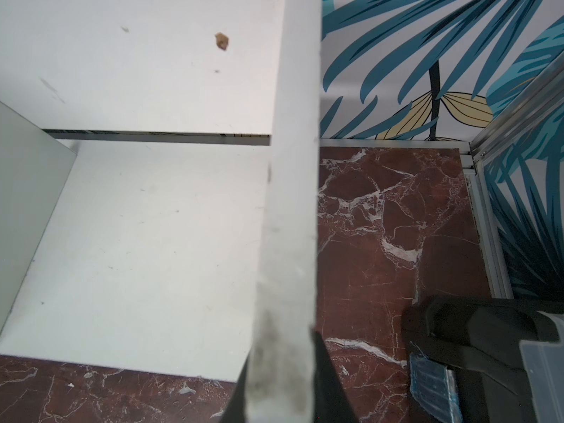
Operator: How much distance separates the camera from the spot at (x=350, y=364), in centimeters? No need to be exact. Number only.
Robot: 35
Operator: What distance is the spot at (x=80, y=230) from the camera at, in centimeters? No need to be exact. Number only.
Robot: 17
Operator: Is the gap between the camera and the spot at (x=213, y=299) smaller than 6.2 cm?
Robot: nope
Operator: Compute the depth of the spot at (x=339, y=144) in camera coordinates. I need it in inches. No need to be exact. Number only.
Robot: 19
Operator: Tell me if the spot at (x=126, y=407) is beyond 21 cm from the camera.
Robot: yep
